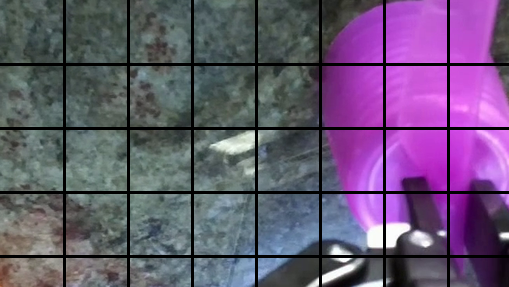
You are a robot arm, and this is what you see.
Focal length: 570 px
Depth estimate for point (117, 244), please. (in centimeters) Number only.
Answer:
29.8
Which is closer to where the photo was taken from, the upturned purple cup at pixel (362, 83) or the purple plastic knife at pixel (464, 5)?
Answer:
purple plastic knife
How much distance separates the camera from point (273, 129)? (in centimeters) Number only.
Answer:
25.9
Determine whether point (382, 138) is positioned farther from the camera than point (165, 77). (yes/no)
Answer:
No.
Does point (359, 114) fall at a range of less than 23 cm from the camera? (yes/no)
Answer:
Yes.
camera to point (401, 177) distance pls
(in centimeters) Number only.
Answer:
16.8
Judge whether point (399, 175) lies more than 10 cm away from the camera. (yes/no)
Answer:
Yes.
